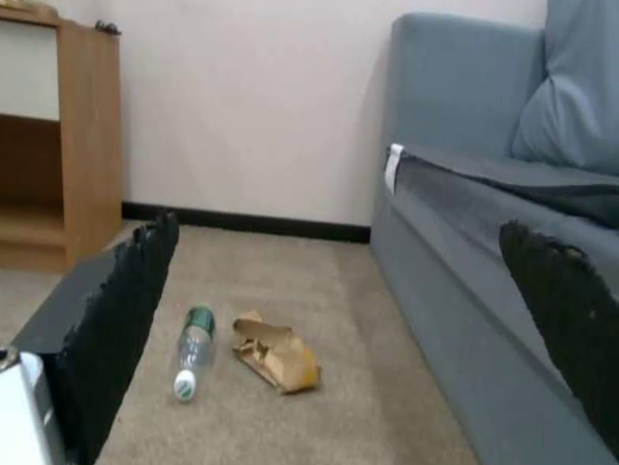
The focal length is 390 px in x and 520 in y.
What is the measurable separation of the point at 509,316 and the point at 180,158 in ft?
3.491

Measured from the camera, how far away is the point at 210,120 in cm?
125.5

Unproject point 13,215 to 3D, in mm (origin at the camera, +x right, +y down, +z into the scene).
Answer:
(-768, -33, 993)

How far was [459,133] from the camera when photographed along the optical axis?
1.132 meters

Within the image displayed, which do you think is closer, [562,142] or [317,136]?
[562,142]

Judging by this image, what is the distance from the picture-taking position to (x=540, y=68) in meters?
1.114

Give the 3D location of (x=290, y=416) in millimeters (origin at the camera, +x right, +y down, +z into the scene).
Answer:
(-31, 222, 632)

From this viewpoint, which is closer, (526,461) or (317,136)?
(526,461)

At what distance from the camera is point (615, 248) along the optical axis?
35.6 centimetres

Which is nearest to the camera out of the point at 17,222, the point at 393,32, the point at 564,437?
the point at 564,437

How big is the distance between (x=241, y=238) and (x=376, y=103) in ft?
1.822

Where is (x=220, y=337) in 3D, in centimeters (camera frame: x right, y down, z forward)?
(-18.2, 15.9, 79.7)

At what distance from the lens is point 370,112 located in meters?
1.290

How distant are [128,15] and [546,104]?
1.224 metres

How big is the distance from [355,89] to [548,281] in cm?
122.8

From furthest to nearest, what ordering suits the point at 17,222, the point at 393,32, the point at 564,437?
the point at 393,32 → the point at 17,222 → the point at 564,437

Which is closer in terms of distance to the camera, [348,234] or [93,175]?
[93,175]

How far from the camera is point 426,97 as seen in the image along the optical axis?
44.27 inches

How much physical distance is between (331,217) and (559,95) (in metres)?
0.709

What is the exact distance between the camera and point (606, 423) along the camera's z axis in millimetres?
86

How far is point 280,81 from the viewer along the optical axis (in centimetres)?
124.9

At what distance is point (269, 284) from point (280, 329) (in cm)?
33.6

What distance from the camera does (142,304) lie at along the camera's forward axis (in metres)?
0.095
